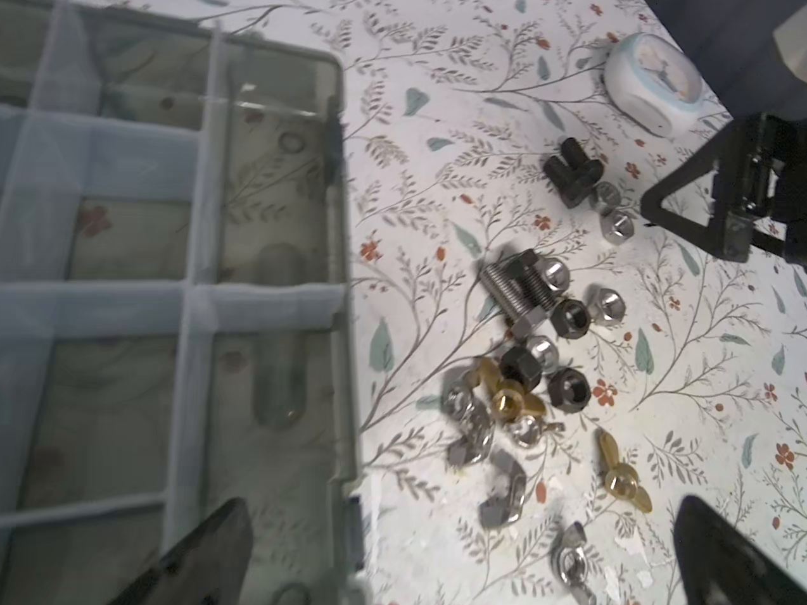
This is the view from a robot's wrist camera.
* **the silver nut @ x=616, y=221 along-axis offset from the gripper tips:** 0.268 m
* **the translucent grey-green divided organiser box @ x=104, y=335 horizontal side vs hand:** left
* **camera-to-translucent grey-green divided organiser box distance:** 0.204 m
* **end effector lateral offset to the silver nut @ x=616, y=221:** right by 0.130 m
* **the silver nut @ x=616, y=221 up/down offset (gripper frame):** down by 0.030 m
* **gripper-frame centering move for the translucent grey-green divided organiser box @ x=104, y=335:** left by 0.169 m; down by 0.026 m
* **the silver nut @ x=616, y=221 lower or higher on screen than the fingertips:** higher
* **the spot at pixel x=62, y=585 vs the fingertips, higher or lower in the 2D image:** lower
